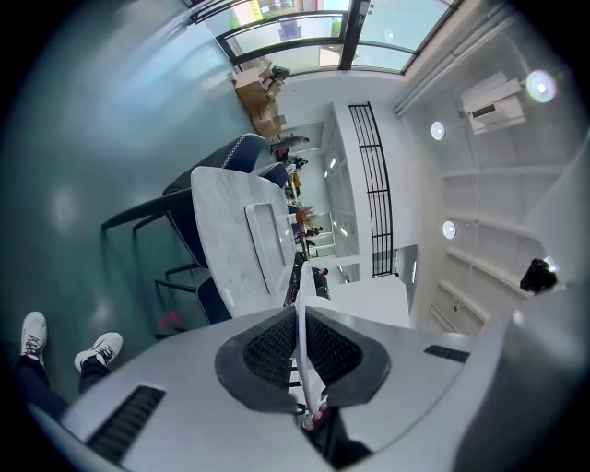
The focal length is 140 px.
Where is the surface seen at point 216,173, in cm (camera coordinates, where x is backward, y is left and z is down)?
(-32.0, 21.7, -16.8)

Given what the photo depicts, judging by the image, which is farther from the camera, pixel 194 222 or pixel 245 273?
pixel 194 222

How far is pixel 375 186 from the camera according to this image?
150.32 inches

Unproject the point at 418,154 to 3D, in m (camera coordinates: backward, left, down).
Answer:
(-3.215, -3.827, -2.634)

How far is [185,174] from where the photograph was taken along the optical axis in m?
0.356

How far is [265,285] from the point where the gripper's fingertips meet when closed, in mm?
457

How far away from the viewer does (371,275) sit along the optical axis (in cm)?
448.3

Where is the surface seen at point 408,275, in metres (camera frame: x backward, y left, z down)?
(-4.527, -4.311, 1.484)

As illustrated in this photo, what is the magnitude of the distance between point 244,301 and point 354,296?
144.01 inches

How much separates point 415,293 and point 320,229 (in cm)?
474.4

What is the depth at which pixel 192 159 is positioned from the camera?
1054 mm

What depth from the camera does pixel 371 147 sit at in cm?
354.3

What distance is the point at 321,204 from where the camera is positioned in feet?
19.912

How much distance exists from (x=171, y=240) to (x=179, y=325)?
0.584 meters

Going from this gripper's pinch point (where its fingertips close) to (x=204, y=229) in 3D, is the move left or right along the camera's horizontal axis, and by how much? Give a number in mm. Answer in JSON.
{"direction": "left", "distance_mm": 205}

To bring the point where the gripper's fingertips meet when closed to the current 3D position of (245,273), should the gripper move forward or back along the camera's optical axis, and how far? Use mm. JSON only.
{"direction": "forward", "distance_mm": 286}

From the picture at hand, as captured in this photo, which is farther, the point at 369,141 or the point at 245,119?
the point at 369,141

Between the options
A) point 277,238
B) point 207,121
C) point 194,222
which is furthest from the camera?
point 207,121

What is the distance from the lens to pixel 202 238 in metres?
0.253

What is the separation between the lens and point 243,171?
516mm

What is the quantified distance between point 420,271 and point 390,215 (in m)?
2.519

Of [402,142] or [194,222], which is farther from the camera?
[402,142]

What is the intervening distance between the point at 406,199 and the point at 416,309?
172.24 inches

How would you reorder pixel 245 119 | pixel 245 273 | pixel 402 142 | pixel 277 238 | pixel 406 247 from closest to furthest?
1. pixel 245 273
2. pixel 277 238
3. pixel 245 119
4. pixel 402 142
5. pixel 406 247

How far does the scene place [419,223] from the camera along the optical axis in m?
3.788

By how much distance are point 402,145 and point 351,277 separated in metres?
4.920

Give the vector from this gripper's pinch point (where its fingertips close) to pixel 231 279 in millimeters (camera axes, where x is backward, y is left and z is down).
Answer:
(-216, 175, 54)
